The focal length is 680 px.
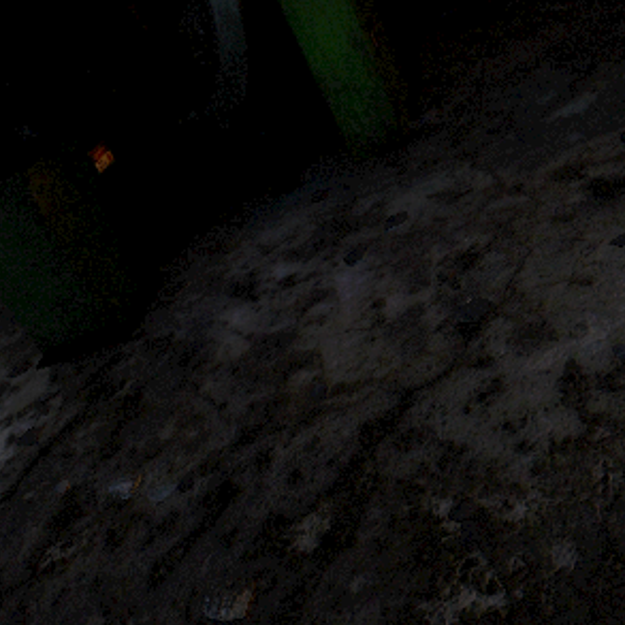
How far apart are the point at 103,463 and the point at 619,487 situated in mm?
2452

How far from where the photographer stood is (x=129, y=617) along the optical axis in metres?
2.70

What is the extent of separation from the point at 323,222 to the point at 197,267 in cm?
107

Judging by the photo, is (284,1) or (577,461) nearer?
(577,461)

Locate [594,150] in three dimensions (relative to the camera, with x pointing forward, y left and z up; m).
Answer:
(3.94, -1.60, 0.95)

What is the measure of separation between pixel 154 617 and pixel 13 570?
3.24 feet

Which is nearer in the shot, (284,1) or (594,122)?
(594,122)

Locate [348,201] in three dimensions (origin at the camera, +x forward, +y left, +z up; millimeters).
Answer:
(4908, -250, 824)

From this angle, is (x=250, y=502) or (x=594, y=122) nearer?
(x=250, y=502)

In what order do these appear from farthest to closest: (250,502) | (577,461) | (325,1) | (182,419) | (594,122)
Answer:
(325,1) > (594,122) > (182,419) > (250,502) > (577,461)

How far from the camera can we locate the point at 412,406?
2.93m

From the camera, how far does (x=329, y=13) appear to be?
187 inches

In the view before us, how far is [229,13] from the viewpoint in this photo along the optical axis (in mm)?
4801

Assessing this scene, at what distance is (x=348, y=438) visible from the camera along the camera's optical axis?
2944 mm

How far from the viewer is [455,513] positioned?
2.41 metres

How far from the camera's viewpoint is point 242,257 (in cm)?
496

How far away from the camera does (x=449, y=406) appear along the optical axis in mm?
2837

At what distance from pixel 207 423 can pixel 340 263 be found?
1321 mm

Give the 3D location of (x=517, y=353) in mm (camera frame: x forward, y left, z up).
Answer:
(2905, -827, -146)

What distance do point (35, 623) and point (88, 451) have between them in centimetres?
102

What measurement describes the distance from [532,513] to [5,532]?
259cm

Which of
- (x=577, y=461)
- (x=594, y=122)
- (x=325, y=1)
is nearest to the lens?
(x=577, y=461)

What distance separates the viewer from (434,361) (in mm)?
3092
